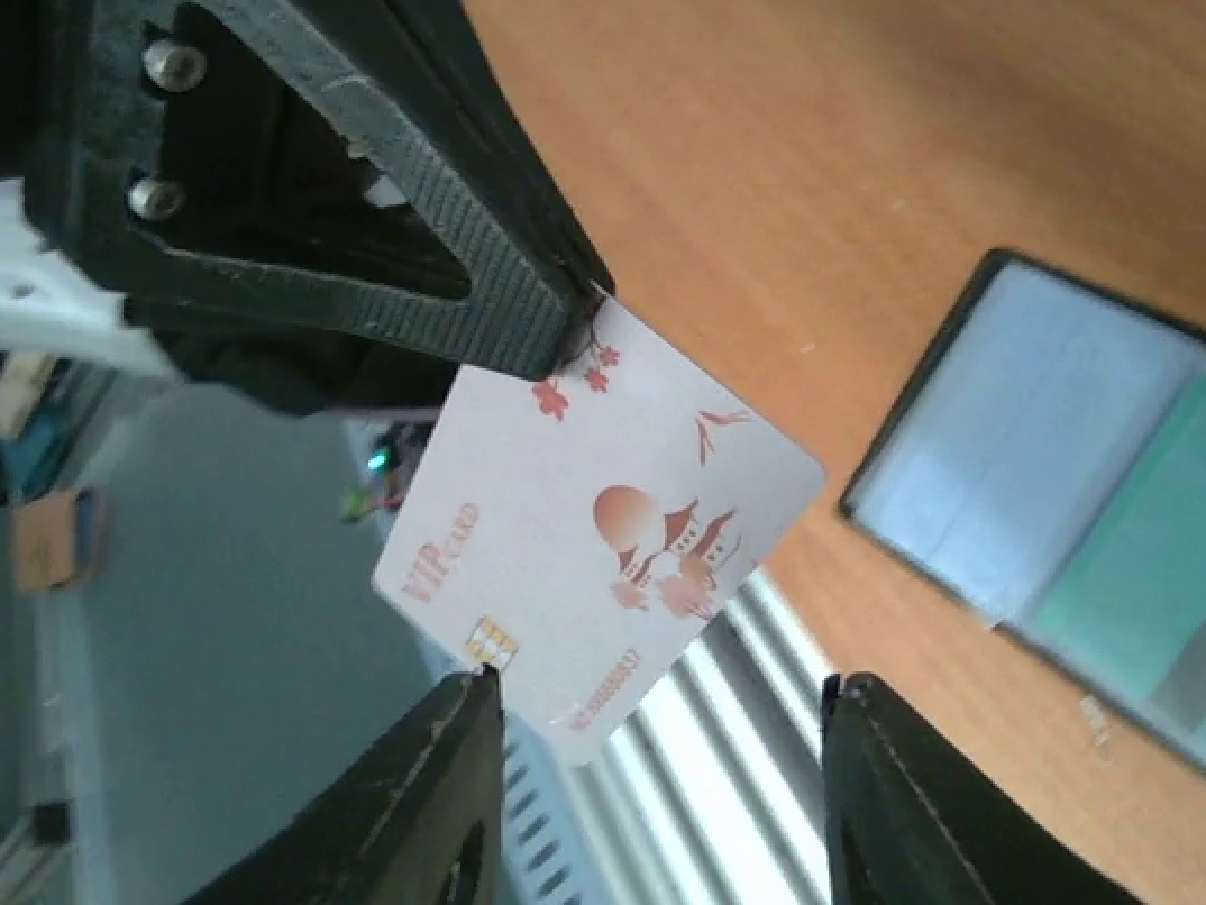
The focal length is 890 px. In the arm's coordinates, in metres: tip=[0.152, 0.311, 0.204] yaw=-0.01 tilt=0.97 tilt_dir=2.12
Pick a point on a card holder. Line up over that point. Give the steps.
Card holder: pixel (1139, 490)
Spot straight below the gripper: (1096, 705)
Gap right in the picture ≈ 0.021 m
Gap up in the picture ≈ 0.055 m
Picture right, in the arm's axes = (cos(yaw), sin(yaw)) = (cos(-0.01), sin(-0.01)) = (1.000, -0.010)
Picture up, in the arm's axes = (-sin(yaw), cos(yaw)) = (0.010, 1.000)
Move = gap right × picture right + gap up × picture up = 0.021 × (1.000, -0.010) + 0.055 × (0.010, 1.000) = (0.022, 0.055) m
Target = tip + move = (0.152, 0.311) + (0.022, 0.055) = (0.174, 0.366) m
Length of the move = √(0.022² + 0.055²) = 0.059 m
Lined up before the move (within 0.02 m)? 0.059 ≥ 0.02, so no
